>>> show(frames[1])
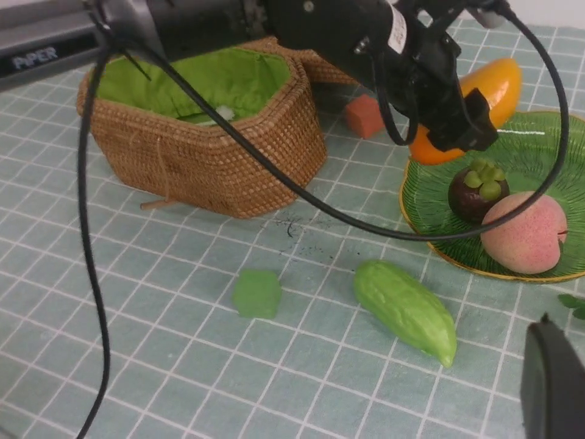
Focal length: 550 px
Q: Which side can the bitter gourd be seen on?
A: right
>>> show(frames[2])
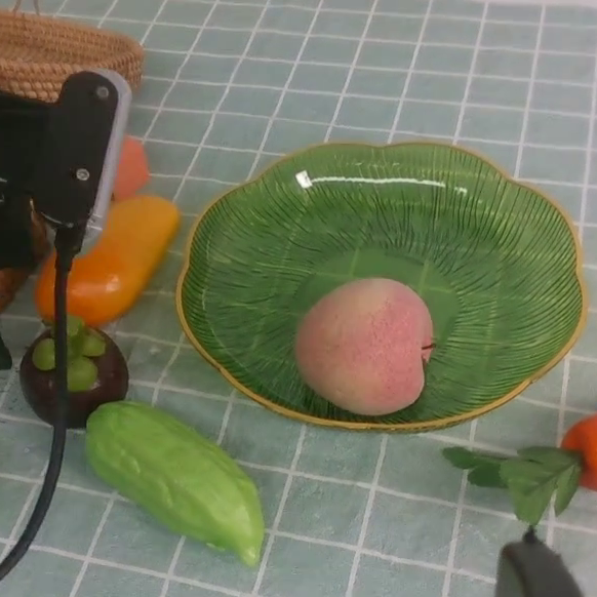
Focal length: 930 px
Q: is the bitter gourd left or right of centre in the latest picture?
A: left
